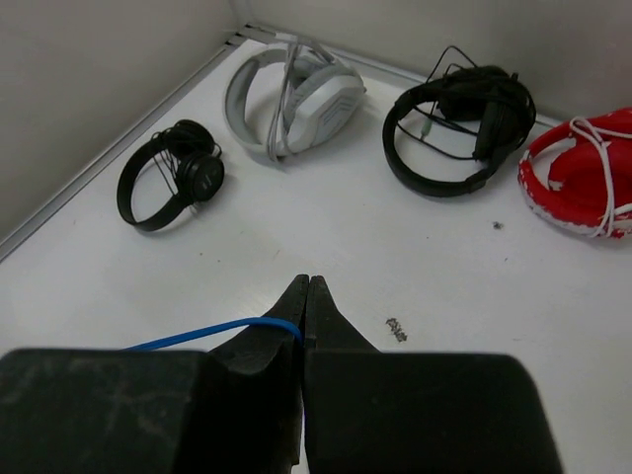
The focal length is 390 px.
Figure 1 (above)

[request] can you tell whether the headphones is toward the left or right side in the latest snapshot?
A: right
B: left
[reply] A
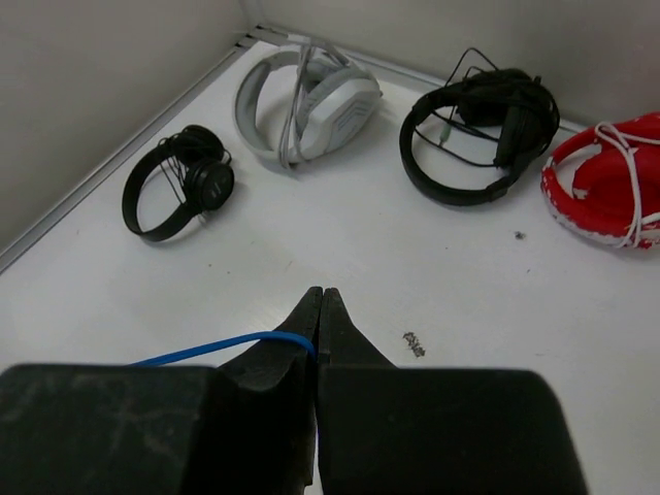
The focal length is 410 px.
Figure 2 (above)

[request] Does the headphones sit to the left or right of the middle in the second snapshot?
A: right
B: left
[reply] A
